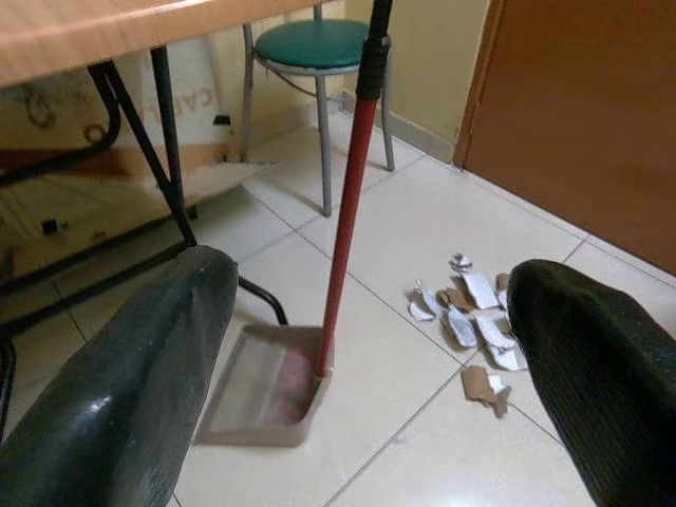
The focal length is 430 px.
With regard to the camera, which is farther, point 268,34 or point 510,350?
point 268,34

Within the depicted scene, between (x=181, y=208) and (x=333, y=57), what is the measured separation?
0.519 metres

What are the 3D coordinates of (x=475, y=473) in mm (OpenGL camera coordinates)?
(245, -402, -763)

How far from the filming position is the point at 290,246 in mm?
1157

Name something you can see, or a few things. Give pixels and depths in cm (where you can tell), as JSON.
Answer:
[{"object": "floor", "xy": [424, 232]}, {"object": "dustpan", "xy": [265, 395], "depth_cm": 84.7}]

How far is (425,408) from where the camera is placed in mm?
849

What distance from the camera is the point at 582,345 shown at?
0.073 m

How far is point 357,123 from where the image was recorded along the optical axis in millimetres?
399

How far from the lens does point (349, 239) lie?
1.709 ft

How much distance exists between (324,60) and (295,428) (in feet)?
2.656

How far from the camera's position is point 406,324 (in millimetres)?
985

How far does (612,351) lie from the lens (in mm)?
66

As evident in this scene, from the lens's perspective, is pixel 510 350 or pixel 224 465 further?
pixel 510 350

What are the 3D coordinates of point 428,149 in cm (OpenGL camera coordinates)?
(30.6, 33.8, -146.7)

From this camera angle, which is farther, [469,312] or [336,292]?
[469,312]

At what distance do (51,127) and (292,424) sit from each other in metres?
0.910

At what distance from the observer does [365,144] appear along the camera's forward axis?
1.366ft

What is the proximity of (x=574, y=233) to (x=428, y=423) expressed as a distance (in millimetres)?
709
